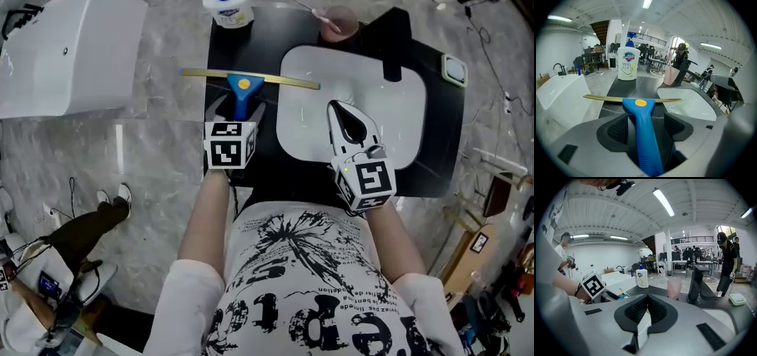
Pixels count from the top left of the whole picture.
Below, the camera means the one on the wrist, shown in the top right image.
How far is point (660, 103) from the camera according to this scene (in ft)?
0.598

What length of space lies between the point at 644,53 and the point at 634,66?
10.357ft

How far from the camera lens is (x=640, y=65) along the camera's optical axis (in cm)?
324.7

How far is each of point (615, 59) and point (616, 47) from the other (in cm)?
94.7

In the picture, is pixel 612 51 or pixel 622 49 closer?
pixel 622 49

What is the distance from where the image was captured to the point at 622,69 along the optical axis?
0.709ft

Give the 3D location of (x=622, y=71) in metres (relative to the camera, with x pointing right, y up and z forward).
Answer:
(-0.110, 0.072, 0.222)

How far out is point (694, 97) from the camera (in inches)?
11.59

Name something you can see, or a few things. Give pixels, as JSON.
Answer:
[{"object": "blue handle", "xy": [641, 131]}]

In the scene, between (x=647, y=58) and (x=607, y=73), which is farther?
(x=647, y=58)

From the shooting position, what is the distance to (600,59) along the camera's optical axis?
2324 millimetres

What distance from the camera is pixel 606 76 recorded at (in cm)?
187.9

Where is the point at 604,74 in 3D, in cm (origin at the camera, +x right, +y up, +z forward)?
(-188.6, 61.1, 199.0)

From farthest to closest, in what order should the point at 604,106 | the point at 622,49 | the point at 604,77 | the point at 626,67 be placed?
the point at 604,77, the point at 626,67, the point at 622,49, the point at 604,106

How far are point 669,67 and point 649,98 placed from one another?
212mm

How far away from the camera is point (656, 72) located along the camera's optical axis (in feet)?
5.910

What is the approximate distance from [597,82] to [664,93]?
2.167 m

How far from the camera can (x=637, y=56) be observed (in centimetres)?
20.6
